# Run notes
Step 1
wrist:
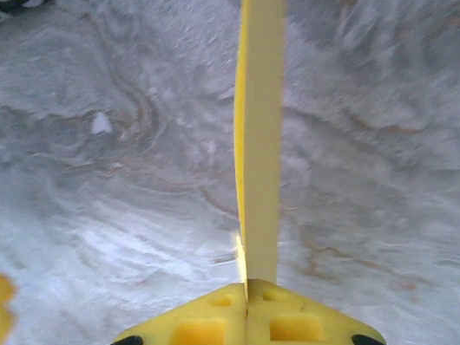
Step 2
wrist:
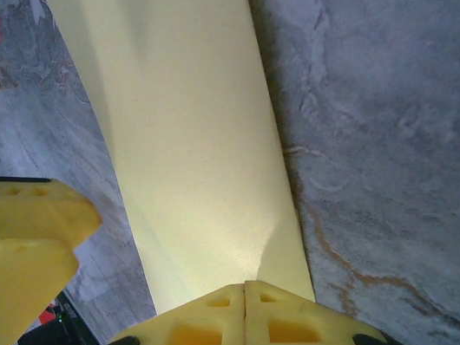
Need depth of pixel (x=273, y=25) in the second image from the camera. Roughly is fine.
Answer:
Estimated at 61 millimetres.
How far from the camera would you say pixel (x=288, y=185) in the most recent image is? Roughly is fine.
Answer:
Roughly 70 millimetres.
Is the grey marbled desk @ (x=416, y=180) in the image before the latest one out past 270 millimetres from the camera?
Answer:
no
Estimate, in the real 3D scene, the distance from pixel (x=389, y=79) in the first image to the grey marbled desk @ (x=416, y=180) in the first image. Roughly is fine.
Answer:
Roughly 54 millimetres in a straight line.
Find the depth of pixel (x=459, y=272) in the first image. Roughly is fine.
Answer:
Pixel (x=459, y=272) in the first image sits about 159 millimetres away.
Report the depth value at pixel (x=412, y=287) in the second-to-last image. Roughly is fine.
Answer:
The camera is 169 millimetres from pixel (x=412, y=287) in the second-to-last image.
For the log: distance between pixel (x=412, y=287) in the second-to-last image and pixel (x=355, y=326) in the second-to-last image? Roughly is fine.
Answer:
127 millimetres or so.
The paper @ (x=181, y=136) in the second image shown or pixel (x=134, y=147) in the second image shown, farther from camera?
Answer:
pixel (x=134, y=147) in the second image shown
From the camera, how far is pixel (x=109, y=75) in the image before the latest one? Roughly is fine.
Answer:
Close to 268 millimetres.
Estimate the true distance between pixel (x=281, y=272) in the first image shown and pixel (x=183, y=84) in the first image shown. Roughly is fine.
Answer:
That's roughly 140 millimetres.
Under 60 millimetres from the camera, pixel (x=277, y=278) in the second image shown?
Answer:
no
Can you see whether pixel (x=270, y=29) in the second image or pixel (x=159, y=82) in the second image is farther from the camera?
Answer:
The farther one is pixel (x=159, y=82) in the second image.
